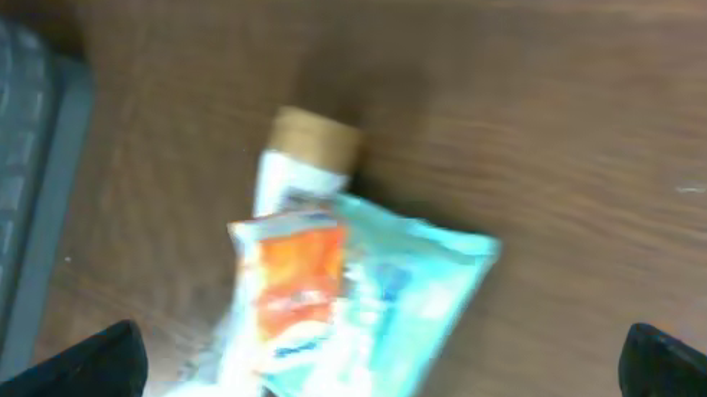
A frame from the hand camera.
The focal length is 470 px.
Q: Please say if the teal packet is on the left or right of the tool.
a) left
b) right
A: b
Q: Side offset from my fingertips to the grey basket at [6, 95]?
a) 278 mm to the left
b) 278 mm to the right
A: a
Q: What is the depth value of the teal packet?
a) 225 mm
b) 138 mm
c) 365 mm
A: a
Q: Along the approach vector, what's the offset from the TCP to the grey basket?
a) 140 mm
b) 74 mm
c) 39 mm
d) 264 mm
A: d
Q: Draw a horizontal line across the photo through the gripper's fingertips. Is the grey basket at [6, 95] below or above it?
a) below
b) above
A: b
